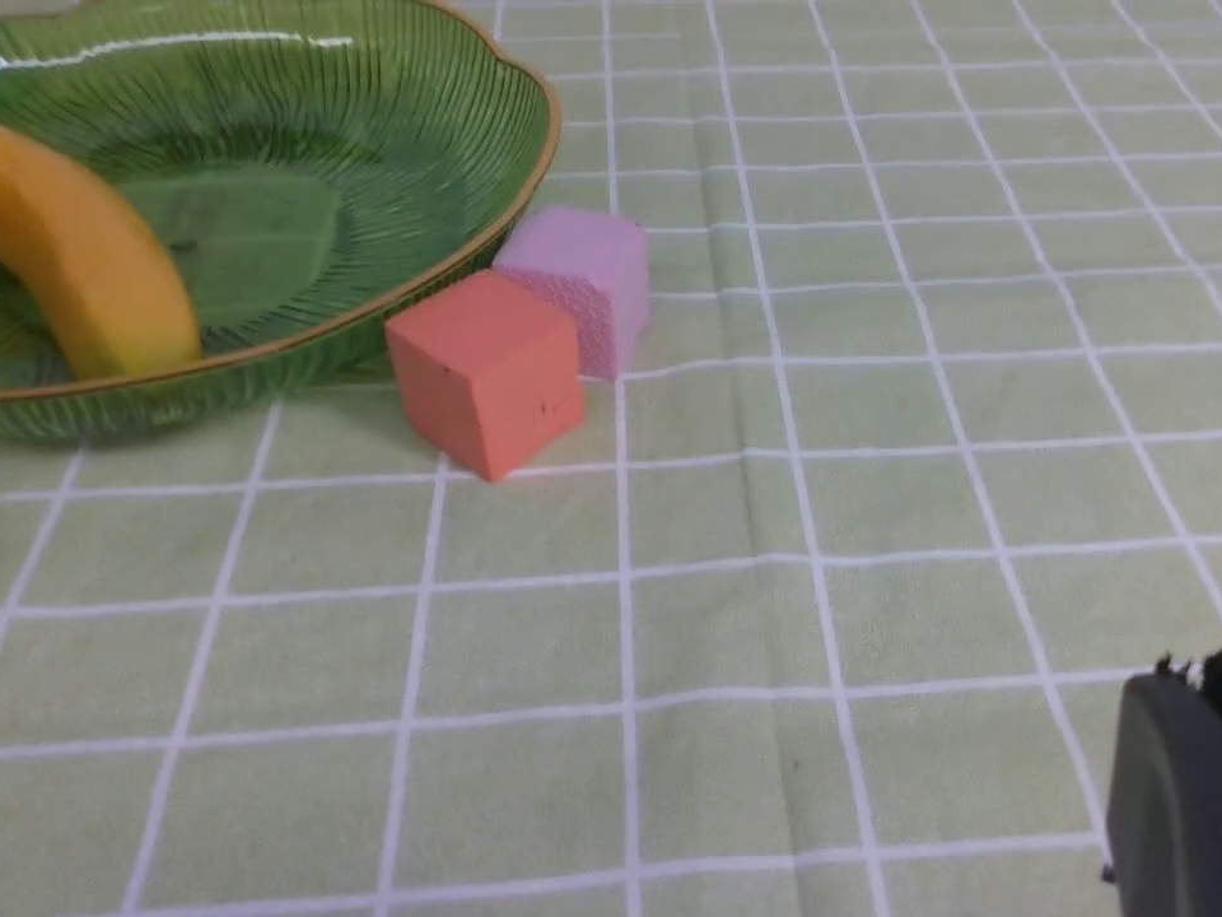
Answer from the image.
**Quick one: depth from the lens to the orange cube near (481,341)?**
The camera is 31.5 centimeters from the orange cube near (481,341).

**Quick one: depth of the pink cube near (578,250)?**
The camera is 34.7 centimeters from the pink cube near (578,250).

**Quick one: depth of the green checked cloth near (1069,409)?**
The camera is 36.2 centimeters from the green checked cloth near (1069,409).

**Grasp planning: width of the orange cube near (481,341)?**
Something like 5.6 centimeters.

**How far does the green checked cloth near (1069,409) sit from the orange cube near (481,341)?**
About 18.0 centimeters apart.

